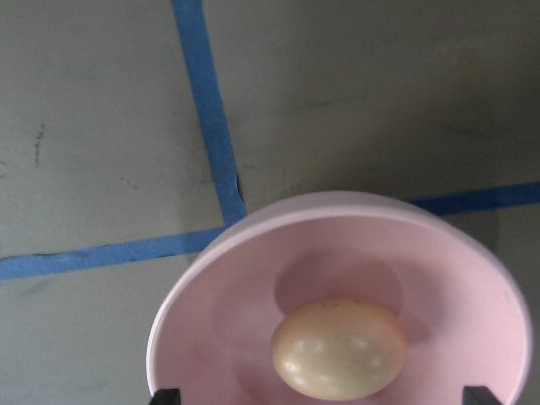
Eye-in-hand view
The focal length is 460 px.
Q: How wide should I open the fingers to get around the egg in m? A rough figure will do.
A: 0.06 m.
